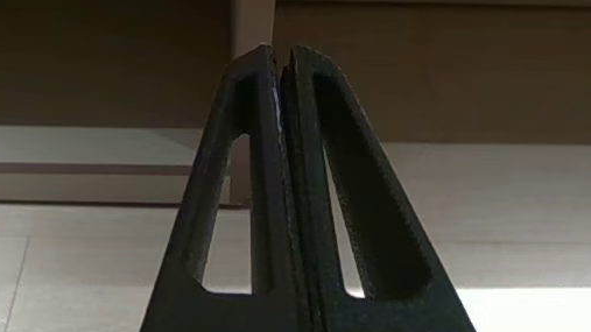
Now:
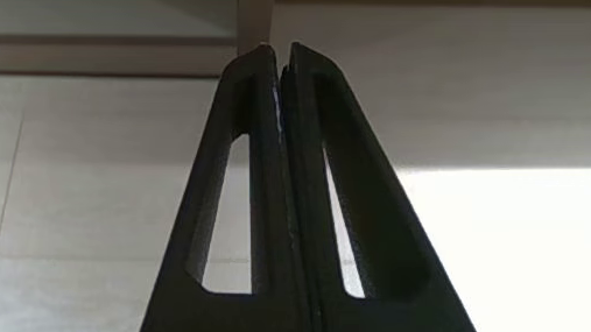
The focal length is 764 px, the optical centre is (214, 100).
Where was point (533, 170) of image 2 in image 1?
[514, 290]
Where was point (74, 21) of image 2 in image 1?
[79, 151]
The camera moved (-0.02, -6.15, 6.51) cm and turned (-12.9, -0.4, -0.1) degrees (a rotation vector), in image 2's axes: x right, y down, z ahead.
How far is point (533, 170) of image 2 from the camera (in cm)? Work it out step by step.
In image 1: (514, 290)
Lens distortion: small
Without the rotation = (514, 290) rotated by (12.9, 0.4, 0.1) degrees = (511, 115)
Parallax in y = 115 - 170 = -55 px
Pixels from centre = 115 - 100 = 15 px
Depth = (focal length × move down - pixels from centre × move ahead) / parallax = (764 × (-6.15) - 15 × 6.51) / (-55) = (-4698.6 - 97.65) / (-55) = -4796.25 / (-55) = 87.2 cm
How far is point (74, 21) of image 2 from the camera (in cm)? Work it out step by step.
In image 1: (79, 151)
Lens distortion: small
Without the rotation = (79, 151) rotated by (12.9, 0.4, 0.1) degrees = (83, -22)
Parallax in y = -22 - 21 = -43 px
Pixels from centre = -22 - 100 = -122 px
Depth = (focal length × move down - pixels from centre × move ahead) / parallax = (764 × (-6.15) - (-122) × 6.51) / (-43) = (-4698.6 - (-794.22)) / (-43) = -3904.38 / (-43) = 90.8 cm
